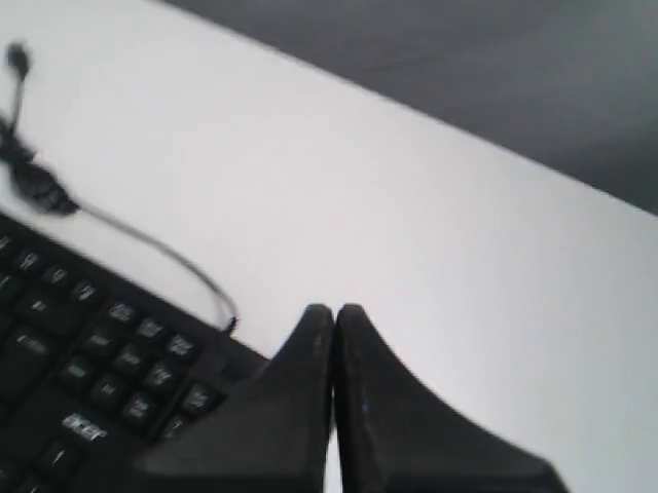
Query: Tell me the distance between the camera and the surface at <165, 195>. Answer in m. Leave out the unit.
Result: 0.360
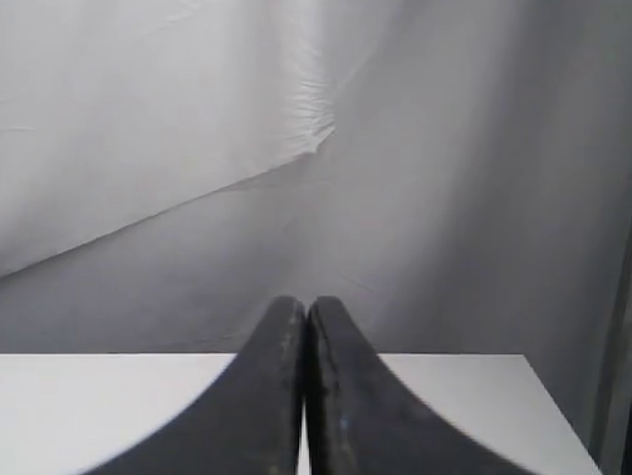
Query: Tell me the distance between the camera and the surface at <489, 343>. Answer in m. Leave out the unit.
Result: 0.998
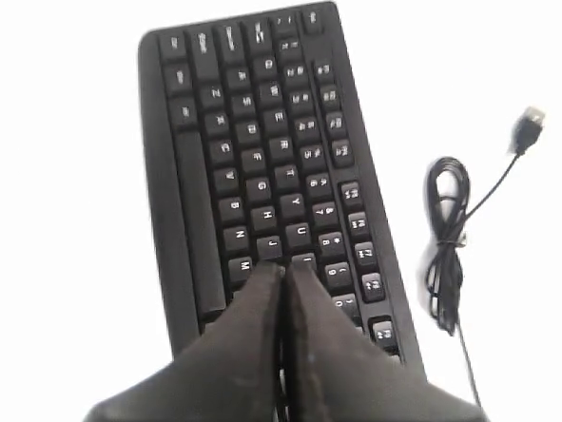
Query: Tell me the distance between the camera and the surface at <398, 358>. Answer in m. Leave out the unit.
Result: 0.276
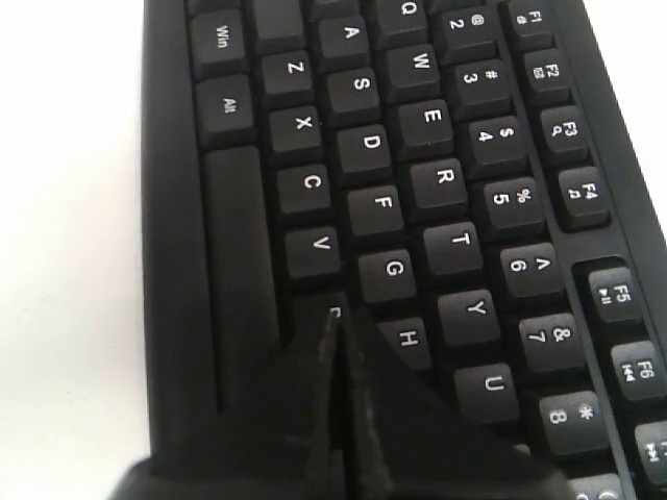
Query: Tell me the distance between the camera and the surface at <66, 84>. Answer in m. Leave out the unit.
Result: 0.179
